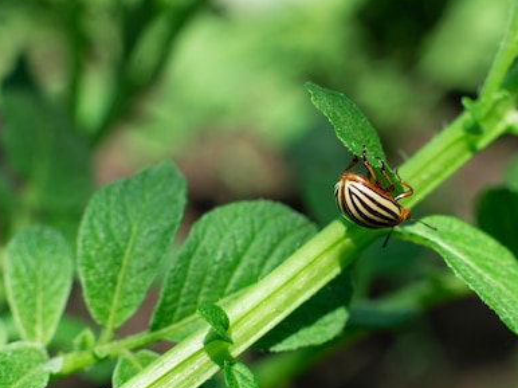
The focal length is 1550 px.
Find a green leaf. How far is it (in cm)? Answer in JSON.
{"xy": [128, 240], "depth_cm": 19.7}
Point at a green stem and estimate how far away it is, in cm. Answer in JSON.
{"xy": [290, 279], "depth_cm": 18.2}
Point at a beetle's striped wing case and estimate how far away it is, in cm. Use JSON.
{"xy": [367, 203], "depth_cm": 18.4}
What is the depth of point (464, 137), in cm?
19.4
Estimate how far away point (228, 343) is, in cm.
17.9
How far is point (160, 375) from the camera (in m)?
0.18
